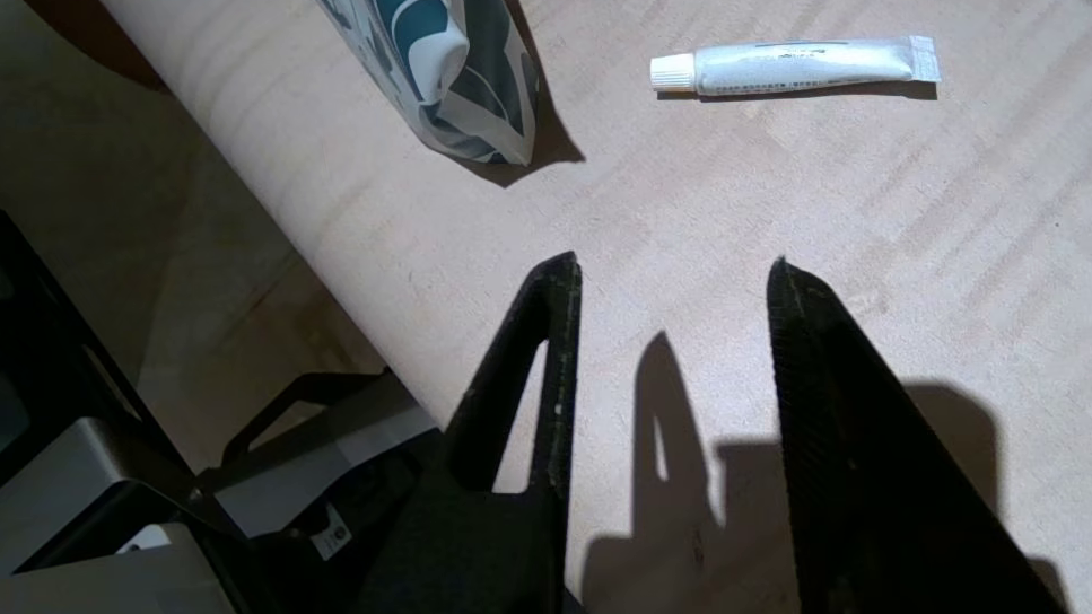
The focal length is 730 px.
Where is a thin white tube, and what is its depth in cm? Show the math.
Position in the image: (792, 67)
Edge pixels: (649, 76), (938, 59)
Size in the image = √((938 − 649)² + (76 − 59)²) = 289 px
Real size ≈ 7.6 cm
Distance = focal length × real size ÷ size in the image = 730 × 7.6 ÷ 289 = 19.2 cm
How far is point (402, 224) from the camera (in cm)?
22.5
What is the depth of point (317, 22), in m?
0.245
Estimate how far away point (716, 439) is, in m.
0.191
